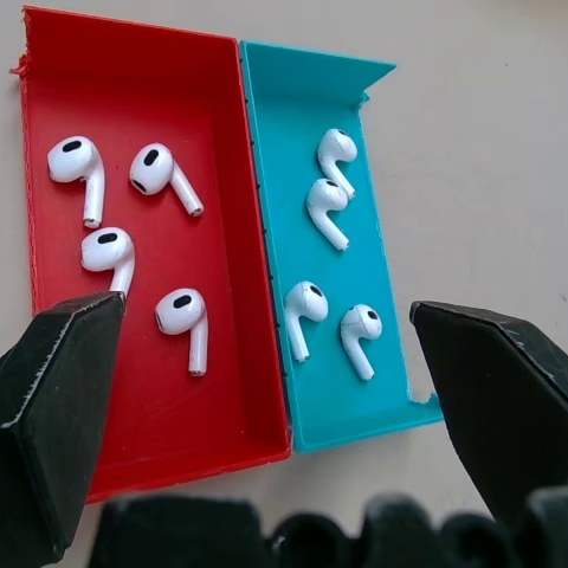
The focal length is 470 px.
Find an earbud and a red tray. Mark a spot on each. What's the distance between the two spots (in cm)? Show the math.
Earbud: pixel (75, 156), depth ≈ 15.7 cm
Red tray: pixel (128, 85), depth ≈ 18.1 cm
Gap across the image ≈ 3.6 cm
Depth gap = 18.1 - 15.7 = 2.4 cm
Distance = √(gap across the image² + depth gap²) = √(3.6² + 2.4²) = 4.3 cm
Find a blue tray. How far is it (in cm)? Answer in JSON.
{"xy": [304, 94], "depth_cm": 21.0}
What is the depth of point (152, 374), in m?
0.163
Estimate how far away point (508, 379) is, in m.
0.072
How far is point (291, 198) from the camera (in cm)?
20.2
